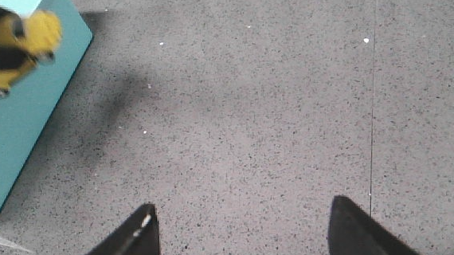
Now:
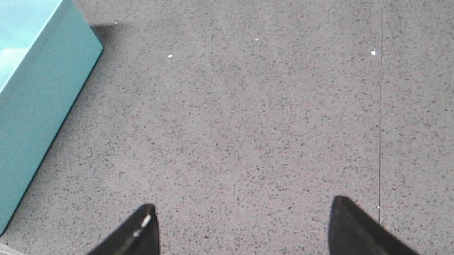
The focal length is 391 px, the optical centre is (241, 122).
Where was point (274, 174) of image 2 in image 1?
[266, 162]
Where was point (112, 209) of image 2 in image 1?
[104, 198]
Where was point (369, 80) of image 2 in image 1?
[361, 67]
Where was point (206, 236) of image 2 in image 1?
[198, 224]
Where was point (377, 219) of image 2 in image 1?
[369, 206]
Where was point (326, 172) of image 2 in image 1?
[318, 160]
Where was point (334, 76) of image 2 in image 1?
[326, 63]
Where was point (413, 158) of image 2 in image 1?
[405, 145]
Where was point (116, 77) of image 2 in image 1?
[107, 65]
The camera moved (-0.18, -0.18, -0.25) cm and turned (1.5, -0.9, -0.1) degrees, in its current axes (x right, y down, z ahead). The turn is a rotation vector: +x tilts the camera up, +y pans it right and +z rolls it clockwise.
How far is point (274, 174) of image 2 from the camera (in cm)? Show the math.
In image 1: (266, 162)
Lens distortion: small
Corrected for the turn = (266, 162) rotated by (-1.5, 0.9, 0.1) degrees = (272, 172)
Shift in x = 272 - 274 = -2 px, too small to triangulate
Depth by eye ~ 39.8 cm
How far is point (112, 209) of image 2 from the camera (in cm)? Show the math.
In image 1: (104, 198)
Lens distortion: small
Corrected for the turn = (104, 198) rotated by (-1.5, 0.9, 0.1) degrees = (110, 208)
Shift in x = 110 - 112 = -2 px, too small to triangulate
Depth by eye ~ 43.1 cm
